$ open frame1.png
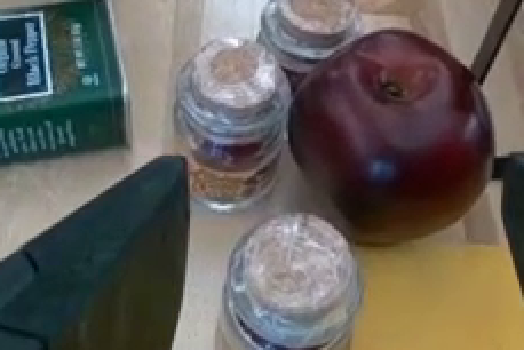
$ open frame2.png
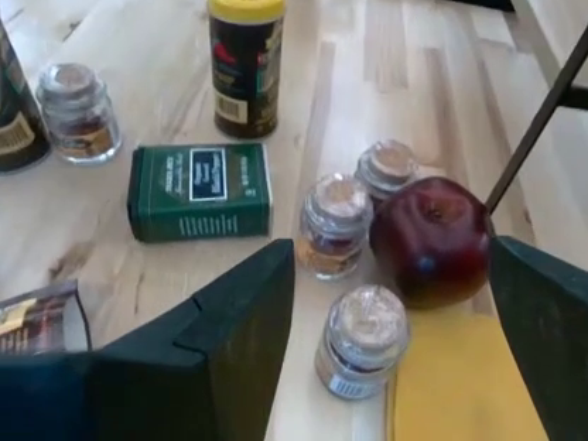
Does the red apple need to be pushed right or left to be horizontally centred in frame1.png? left
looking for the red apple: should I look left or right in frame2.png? right
